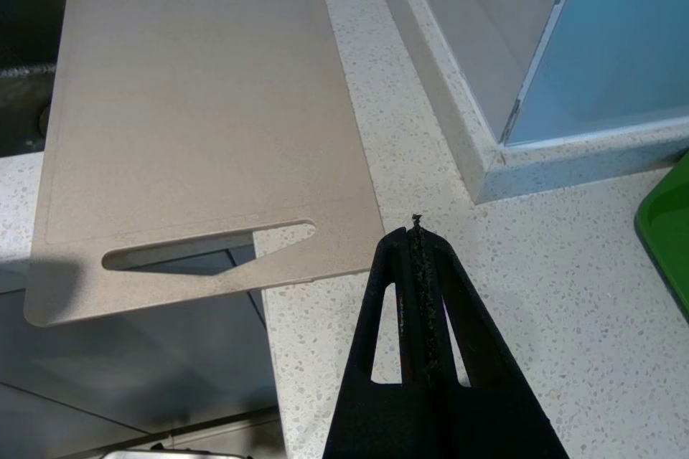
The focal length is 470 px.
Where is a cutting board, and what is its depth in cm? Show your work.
Location: (195, 128)
Edges: (44, 165), (354, 113)
Size in the image = sqrt((354 - 44)^2 + (165 - 113)^2) = 314 px
True size ≈ 25.9 cm
Depth = focal length * true size / size in the image = 470 * 25.9 / 314 = 38.8 cm
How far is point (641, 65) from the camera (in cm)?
29.9
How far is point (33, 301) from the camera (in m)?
0.32
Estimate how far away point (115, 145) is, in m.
0.39
